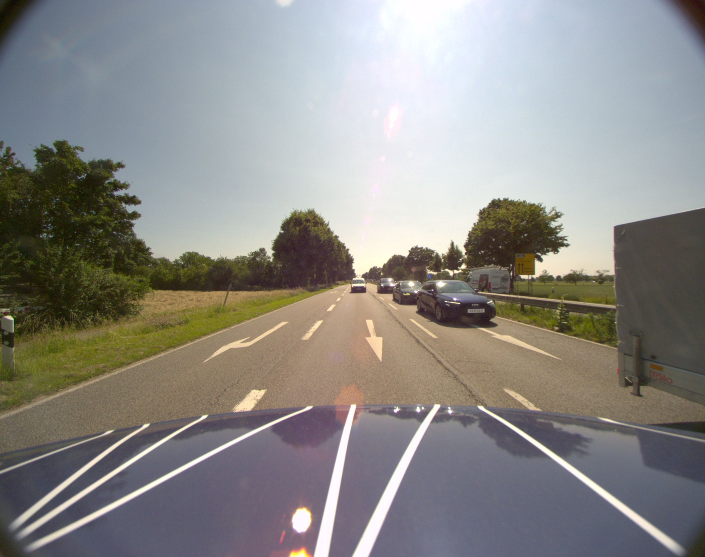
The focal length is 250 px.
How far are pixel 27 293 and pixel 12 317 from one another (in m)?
1.68

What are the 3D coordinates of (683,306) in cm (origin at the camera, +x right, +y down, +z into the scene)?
(283, 22, 213)

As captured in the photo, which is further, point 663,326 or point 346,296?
point 346,296

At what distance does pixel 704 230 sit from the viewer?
6.50 feet

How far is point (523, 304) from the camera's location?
925cm

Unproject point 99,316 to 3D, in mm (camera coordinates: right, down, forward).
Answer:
(-13925, 1946, 13544)

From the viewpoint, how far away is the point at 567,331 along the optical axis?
21.9ft

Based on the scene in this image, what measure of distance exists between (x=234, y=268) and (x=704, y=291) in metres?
66.9

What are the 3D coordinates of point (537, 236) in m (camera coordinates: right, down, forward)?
(19.57, -4.74, 26.38)

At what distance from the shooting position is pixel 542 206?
1221 inches

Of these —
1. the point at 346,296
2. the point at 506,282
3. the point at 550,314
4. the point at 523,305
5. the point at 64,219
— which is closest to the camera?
the point at 550,314

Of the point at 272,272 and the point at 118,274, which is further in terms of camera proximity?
the point at 272,272

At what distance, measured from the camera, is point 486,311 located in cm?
771

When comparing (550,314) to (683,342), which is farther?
(550,314)

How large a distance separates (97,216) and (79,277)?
497 cm

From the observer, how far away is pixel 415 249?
74726 mm

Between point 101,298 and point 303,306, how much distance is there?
1085 cm

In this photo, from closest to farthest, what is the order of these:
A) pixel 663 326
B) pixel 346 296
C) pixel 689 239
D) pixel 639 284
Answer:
pixel 689 239 < pixel 663 326 < pixel 639 284 < pixel 346 296

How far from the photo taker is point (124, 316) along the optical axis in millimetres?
14797

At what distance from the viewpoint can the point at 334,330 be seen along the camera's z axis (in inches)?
325

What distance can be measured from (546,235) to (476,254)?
10.2m

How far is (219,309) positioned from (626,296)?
13324 mm

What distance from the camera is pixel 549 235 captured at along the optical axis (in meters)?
26.5
